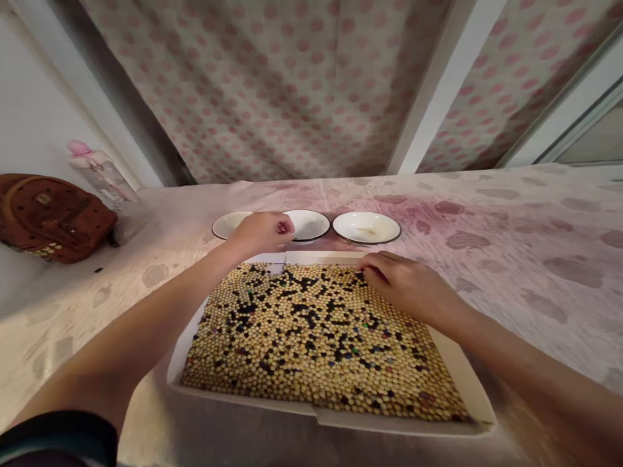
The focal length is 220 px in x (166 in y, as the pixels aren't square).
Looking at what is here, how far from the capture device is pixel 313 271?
14.71 inches

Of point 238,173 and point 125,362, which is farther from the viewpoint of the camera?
point 238,173

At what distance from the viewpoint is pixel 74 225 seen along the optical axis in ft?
1.067

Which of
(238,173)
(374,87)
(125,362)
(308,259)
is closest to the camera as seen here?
(125,362)

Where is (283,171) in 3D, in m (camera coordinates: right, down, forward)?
(-0.102, -0.295, 0.782)

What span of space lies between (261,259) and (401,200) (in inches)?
14.92

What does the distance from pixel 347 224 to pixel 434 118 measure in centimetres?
38.2

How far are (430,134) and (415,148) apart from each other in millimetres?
44

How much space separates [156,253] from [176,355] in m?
0.264

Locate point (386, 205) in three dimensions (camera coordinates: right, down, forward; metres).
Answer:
(0.160, -0.083, 0.552)

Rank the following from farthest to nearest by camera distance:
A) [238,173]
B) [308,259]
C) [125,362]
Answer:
[238,173], [308,259], [125,362]

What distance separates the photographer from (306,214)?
44.9 centimetres

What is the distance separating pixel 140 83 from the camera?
47.1cm

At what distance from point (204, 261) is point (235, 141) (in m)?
0.589

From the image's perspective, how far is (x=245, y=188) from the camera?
0.610 metres

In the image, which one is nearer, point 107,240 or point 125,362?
point 125,362

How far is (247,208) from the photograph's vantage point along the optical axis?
0.528 meters

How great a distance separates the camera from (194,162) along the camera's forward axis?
697 millimetres

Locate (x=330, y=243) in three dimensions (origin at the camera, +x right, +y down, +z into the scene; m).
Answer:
(0.031, 0.027, 0.439)

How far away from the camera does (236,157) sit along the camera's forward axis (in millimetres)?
691

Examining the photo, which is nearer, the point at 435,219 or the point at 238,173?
the point at 435,219

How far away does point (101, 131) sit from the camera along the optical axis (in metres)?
0.467

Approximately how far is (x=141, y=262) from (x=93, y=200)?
214mm
